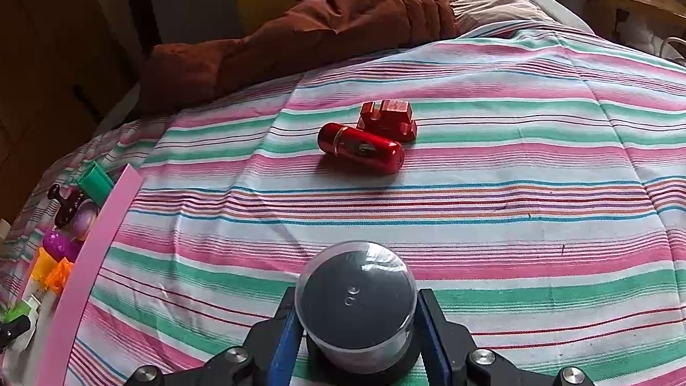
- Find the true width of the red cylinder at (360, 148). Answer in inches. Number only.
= 1.0
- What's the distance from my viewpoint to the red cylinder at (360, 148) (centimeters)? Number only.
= 22.5
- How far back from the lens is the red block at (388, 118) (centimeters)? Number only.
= 23.4
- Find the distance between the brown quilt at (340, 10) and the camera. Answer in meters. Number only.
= 0.359
